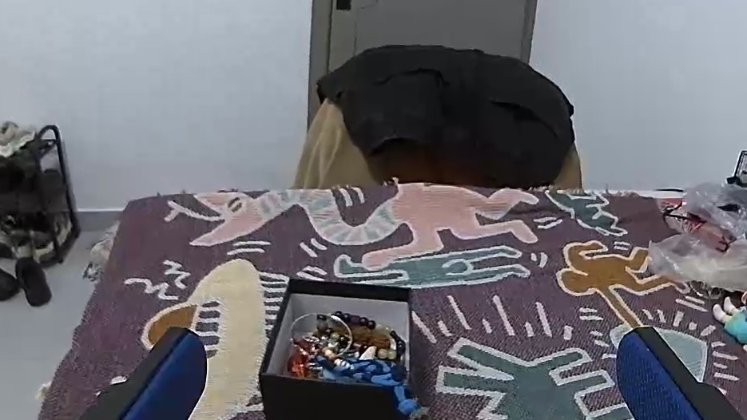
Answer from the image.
Q: Along its longest axis, how long is the dark jacket at (477, 109)? Answer in centimetres. Number only.
A: 49.7
Q: How far from the camera would you say the box at (299, 405) is? Answer in centimetres. Number only.
A: 31.2
Q: What depth does the camera see the dark jacket at (477, 109) at? Answer in centimetres. Number only.
A: 90.8
